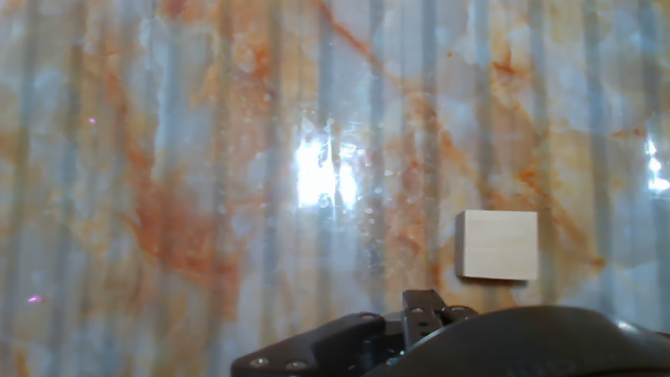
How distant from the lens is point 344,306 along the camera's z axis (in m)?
0.39

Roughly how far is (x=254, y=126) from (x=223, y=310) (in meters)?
0.16

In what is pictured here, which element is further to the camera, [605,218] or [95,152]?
[95,152]

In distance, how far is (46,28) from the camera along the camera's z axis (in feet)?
1.46

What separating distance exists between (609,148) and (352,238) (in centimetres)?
22.4

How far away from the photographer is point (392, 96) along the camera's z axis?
0.41 m

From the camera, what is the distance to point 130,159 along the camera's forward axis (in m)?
0.42

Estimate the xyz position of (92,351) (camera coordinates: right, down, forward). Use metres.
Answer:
(-0.204, 0.137, 0.403)

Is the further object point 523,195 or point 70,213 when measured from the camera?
point 70,213

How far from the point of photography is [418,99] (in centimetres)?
40.8

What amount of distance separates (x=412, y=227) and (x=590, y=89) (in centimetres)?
18.8

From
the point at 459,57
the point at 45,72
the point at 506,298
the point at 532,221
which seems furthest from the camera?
the point at 45,72

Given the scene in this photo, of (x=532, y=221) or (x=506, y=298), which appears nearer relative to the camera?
(x=532, y=221)

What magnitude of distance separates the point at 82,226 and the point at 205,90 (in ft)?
0.52

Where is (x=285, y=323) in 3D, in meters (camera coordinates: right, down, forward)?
(-0.041, 0.112, 0.393)

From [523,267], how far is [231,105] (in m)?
0.27

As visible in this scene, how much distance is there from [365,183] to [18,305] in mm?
318

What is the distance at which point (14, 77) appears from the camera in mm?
442

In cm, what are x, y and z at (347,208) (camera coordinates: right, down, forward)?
(1.0, 1.7, 40.1)

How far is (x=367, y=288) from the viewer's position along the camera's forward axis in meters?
0.39

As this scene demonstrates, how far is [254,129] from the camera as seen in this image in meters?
0.42

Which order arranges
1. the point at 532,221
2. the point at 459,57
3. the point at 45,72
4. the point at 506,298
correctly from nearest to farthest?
1. the point at 532,221
2. the point at 506,298
3. the point at 459,57
4. the point at 45,72

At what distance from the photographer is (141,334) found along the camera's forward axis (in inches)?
15.83
